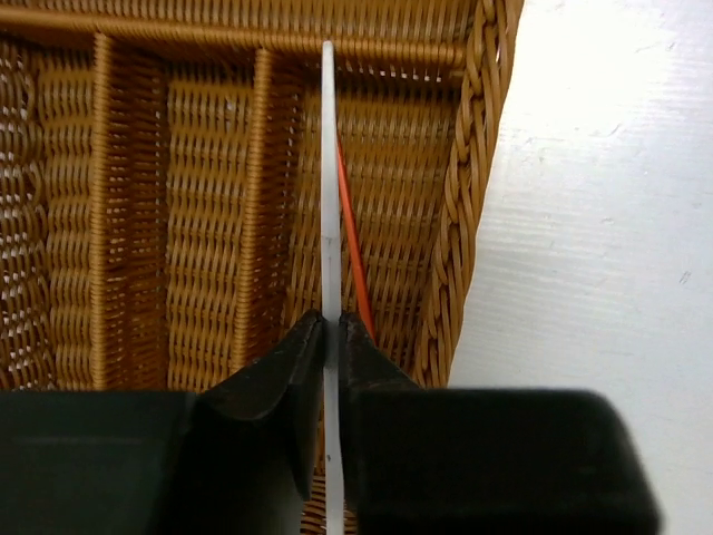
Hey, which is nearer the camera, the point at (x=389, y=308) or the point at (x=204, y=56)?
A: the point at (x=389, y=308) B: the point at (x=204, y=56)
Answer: B: the point at (x=204, y=56)
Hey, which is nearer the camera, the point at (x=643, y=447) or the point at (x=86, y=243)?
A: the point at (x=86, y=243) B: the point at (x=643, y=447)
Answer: B: the point at (x=643, y=447)
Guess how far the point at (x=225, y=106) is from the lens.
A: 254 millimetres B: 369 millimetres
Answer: A: 254 millimetres
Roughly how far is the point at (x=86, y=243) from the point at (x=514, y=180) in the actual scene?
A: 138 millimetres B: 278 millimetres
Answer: B: 278 millimetres
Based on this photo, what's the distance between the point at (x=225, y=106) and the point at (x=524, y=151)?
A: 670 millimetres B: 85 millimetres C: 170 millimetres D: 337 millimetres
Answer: C: 170 millimetres
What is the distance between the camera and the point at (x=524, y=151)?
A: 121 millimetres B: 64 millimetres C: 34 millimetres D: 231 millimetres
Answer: D: 231 millimetres
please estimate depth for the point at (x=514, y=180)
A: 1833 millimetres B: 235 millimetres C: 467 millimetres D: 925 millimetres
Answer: B: 235 millimetres
